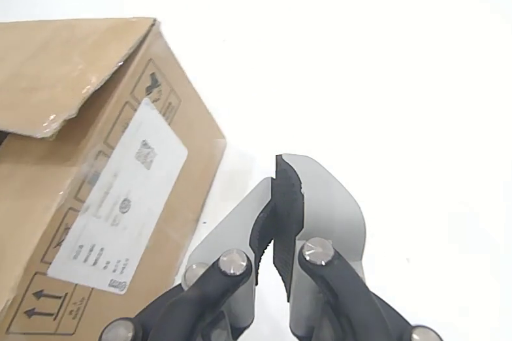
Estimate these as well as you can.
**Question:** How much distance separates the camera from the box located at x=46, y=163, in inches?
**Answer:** 7.4 inches

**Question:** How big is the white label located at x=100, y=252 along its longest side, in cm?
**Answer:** 12.8 centimetres

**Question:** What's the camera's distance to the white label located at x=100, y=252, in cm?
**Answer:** 21.2 centimetres

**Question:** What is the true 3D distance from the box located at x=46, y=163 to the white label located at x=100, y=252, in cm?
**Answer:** 6.7 centimetres

